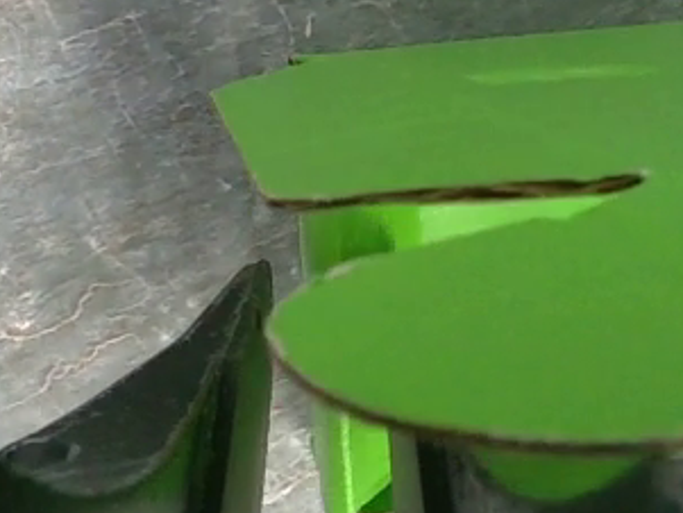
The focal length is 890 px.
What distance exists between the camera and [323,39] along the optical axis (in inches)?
5.91

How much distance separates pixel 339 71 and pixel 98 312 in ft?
0.205

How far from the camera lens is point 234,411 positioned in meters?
0.093

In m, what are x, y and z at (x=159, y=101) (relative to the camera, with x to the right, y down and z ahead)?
(-0.031, -0.026, 0.149)

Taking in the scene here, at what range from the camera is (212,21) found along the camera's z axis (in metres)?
0.145

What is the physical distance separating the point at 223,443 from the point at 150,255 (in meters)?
0.080

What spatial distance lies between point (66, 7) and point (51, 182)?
0.030m

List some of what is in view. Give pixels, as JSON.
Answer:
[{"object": "upright green panel", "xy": [348, 455]}]

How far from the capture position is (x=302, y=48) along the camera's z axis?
150mm

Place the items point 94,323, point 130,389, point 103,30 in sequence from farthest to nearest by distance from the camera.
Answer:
point 94,323
point 103,30
point 130,389

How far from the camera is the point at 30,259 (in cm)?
15.6

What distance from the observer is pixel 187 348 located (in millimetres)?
109

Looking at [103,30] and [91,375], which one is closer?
[103,30]

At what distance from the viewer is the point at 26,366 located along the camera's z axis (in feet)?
0.540

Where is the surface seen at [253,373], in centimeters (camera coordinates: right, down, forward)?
(-1.1, 1.4, 10.9)

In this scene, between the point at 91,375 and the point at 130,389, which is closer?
the point at 130,389

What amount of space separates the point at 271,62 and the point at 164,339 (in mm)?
56

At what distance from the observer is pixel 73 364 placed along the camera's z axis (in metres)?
0.167
